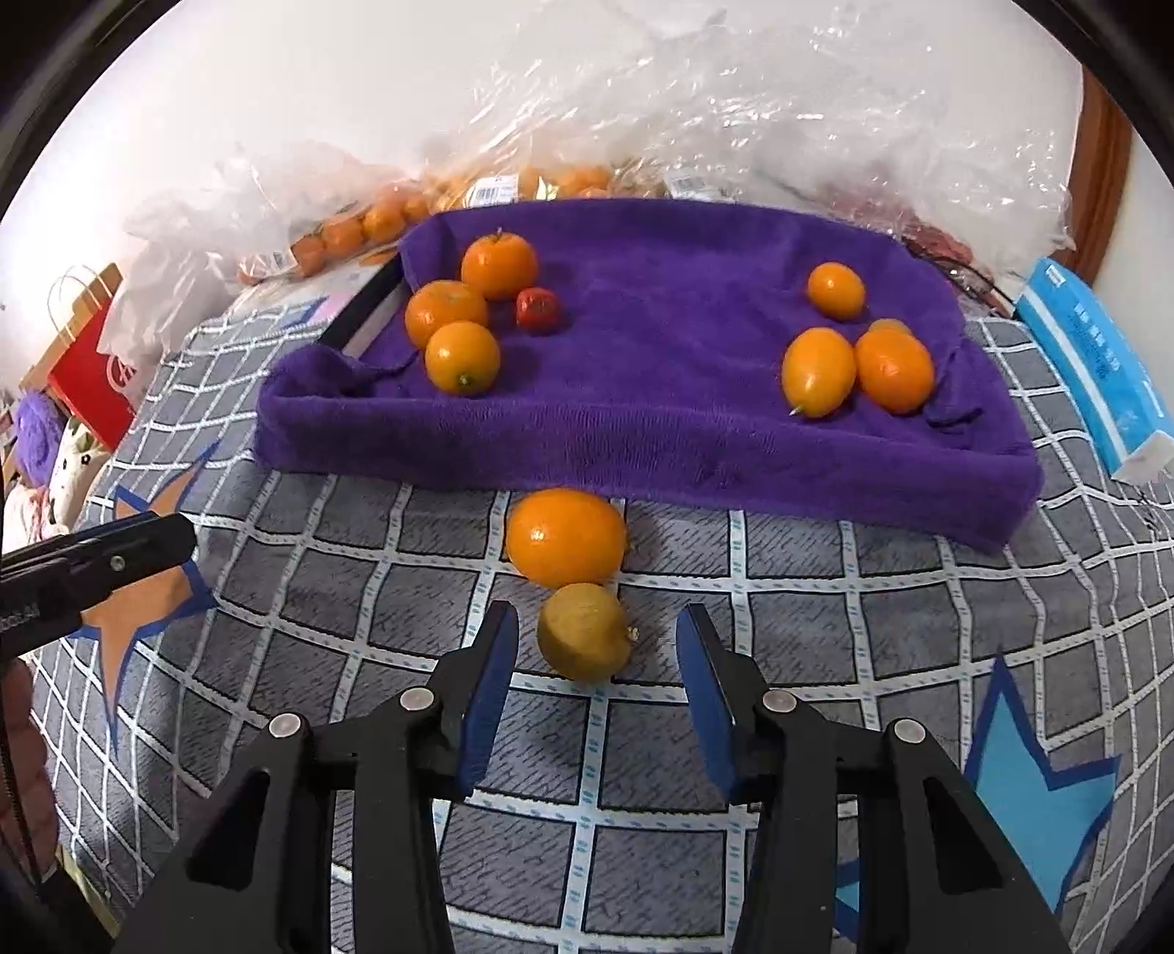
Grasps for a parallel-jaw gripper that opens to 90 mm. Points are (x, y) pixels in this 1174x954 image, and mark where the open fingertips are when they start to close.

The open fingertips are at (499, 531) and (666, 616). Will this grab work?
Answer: Yes

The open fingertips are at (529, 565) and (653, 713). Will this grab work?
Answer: No

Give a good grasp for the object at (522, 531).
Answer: [[478, 593], [660, 588]]

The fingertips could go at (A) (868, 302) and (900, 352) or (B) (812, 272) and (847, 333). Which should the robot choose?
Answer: B

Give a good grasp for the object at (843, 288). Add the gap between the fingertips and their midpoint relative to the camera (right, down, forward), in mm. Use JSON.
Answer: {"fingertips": [[798, 298], [869, 305]], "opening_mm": 47, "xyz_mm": [132, -109, 207]}

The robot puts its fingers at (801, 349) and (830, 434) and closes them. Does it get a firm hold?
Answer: Yes

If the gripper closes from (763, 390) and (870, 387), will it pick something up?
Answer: No

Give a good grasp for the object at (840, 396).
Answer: [[750, 352], [873, 428]]

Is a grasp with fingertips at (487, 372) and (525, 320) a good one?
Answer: No

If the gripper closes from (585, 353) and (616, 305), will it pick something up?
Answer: No

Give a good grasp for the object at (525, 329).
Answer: [[497, 332], [584, 313]]

